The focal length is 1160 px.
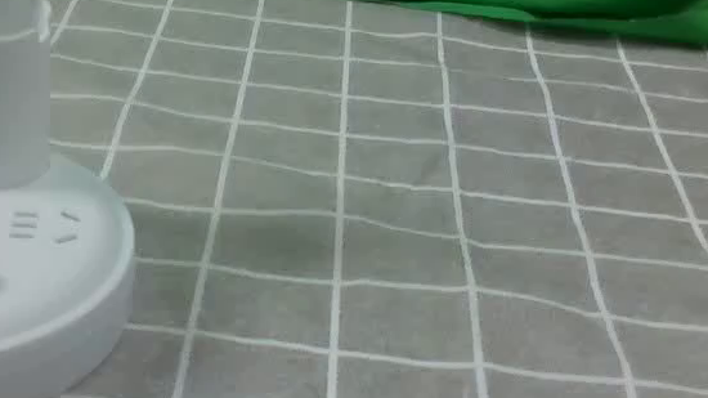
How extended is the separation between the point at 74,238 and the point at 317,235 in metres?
0.105

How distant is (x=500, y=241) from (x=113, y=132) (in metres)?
0.164

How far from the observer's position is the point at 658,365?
1.329 feet

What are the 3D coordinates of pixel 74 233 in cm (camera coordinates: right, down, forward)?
(-9.0, 1.1, 36.8)

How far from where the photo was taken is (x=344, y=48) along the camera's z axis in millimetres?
582

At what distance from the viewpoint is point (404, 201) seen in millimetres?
469

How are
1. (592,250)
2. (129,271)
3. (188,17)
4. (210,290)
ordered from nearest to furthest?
(129,271)
(210,290)
(592,250)
(188,17)

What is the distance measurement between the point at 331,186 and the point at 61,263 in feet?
0.472

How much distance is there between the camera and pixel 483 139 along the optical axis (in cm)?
52.3

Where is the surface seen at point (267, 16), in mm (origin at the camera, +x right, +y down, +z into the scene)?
(-45, -94, 602)

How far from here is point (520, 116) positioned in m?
0.547

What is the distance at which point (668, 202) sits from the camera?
1.637ft

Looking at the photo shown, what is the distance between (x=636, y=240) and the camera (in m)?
0.470

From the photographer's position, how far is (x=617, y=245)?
466 mm

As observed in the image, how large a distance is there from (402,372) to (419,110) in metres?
0.187

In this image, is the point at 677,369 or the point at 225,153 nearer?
the point at 677,369

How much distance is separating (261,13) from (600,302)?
258mm

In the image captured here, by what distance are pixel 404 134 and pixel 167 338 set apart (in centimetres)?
18.0

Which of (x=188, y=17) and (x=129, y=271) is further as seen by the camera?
(x=188, y=17)

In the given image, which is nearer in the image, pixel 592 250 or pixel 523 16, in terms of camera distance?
pixel 592 250

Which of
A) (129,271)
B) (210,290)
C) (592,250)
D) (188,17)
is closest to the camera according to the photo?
(129,271)

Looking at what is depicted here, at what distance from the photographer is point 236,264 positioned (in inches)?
16.32

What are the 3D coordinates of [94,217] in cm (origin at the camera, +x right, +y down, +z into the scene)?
(-8.5, 0.6, 37.7)
